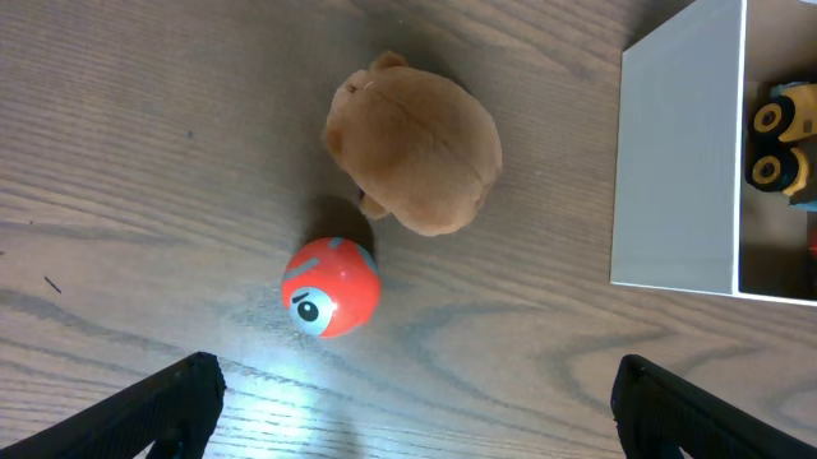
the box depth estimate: 22.8 centimetres
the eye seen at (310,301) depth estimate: 22.3 centimetres
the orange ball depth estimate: 22.3 centimetres
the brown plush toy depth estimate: 21.6 centimetres
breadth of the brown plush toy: 10.1 centimetres
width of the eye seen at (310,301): 2.6 centimetres
